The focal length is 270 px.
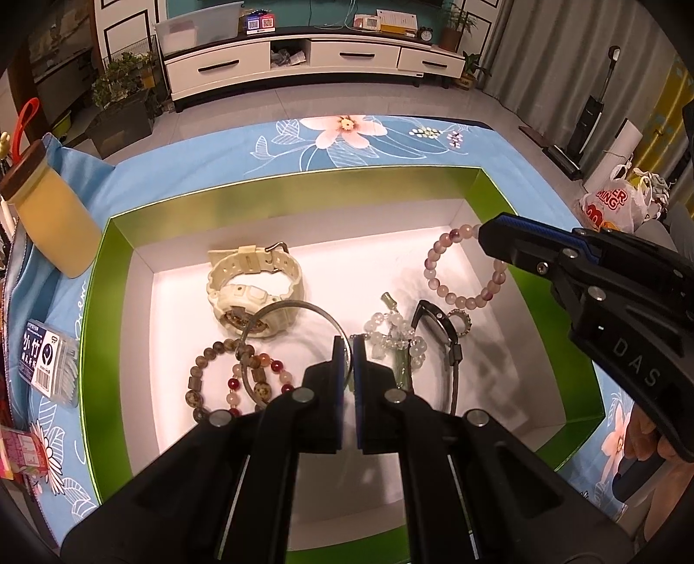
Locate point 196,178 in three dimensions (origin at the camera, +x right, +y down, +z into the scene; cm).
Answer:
(-16.4, -10.5, 24.4)

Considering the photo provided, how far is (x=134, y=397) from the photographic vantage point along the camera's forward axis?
0.374ft

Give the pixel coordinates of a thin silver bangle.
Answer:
(295,305)

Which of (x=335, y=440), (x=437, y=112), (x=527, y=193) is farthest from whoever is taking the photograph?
(x=437, y=112)

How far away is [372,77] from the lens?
4.801 feet

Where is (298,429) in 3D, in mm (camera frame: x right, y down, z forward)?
(-14, 46, 69)

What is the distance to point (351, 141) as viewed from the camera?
0.30 metres

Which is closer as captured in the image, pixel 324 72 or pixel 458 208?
pixel 458 208

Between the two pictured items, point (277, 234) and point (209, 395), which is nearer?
point (209, 395)

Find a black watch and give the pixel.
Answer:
(438, 326)

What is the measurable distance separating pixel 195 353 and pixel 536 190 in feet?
1.49

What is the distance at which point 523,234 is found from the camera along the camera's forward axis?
9.9 cm

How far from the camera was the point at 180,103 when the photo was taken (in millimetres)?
1115

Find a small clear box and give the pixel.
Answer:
(48, 369)

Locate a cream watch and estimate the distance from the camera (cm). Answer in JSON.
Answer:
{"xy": [252, 290], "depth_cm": 14.2}

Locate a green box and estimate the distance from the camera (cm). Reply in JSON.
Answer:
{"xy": [304, 191], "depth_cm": 16.1}

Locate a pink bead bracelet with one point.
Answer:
(433, 282)

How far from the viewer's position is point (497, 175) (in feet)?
1.01

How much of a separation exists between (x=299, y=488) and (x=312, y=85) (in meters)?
1.86

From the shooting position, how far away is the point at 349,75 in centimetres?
140.4

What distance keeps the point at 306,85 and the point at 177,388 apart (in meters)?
1.79

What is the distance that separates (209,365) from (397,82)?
80.99 inches

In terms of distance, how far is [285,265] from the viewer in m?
0.18
